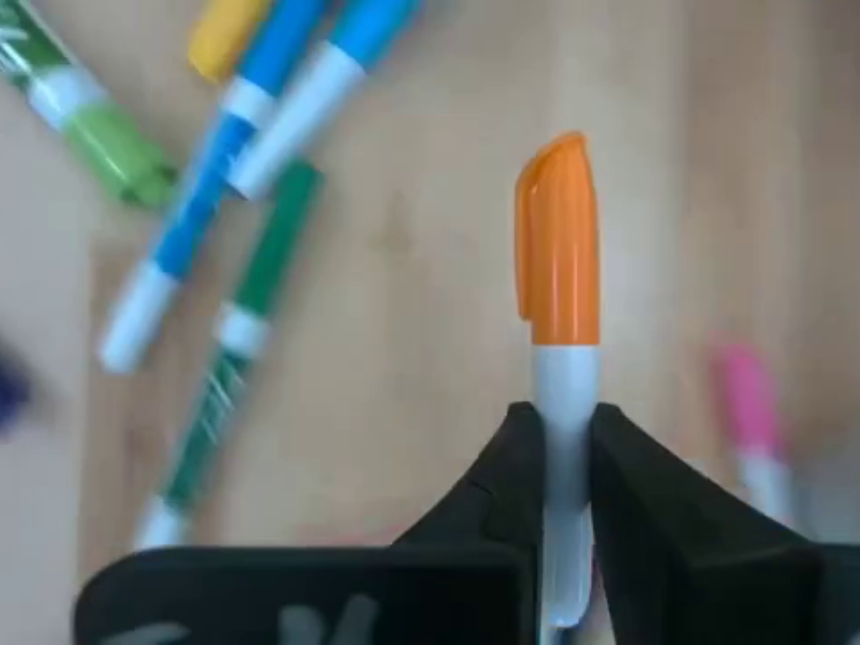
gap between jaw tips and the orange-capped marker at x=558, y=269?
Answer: approximately 1.2 in
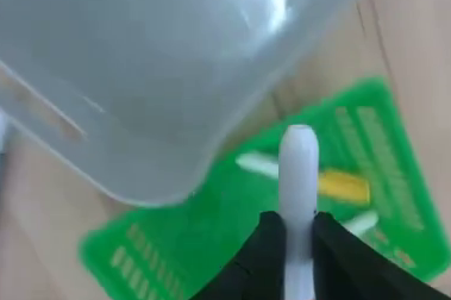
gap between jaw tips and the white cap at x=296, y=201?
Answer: approximately 0.6 in
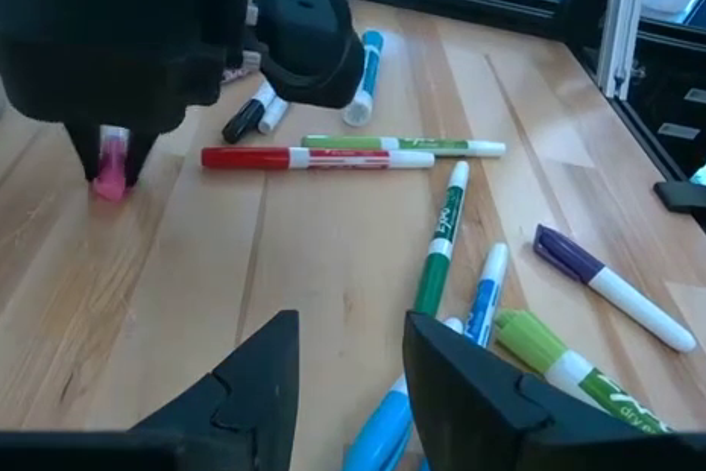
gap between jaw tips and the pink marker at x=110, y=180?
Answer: approximately 6.6 in
